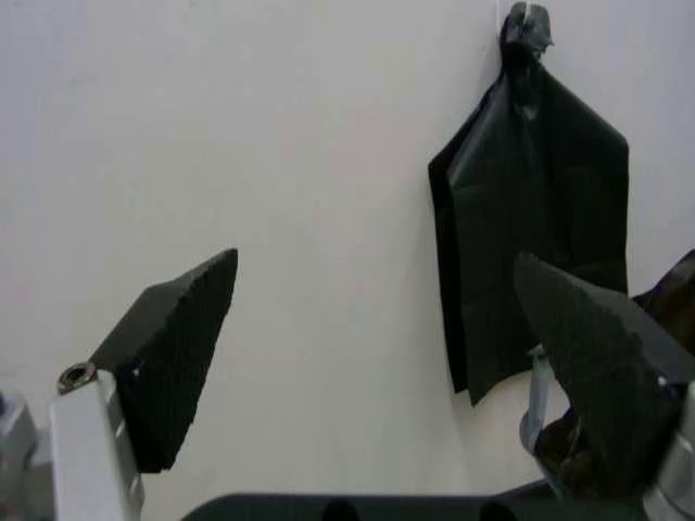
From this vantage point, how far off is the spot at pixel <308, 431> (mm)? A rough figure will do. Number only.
517
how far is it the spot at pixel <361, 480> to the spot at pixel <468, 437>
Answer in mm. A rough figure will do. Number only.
183
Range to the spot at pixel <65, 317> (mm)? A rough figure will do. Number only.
443
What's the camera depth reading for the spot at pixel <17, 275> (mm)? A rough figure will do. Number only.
430
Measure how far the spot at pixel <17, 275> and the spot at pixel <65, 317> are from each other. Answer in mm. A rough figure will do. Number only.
65
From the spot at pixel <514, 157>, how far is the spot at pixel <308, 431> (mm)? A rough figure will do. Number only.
426
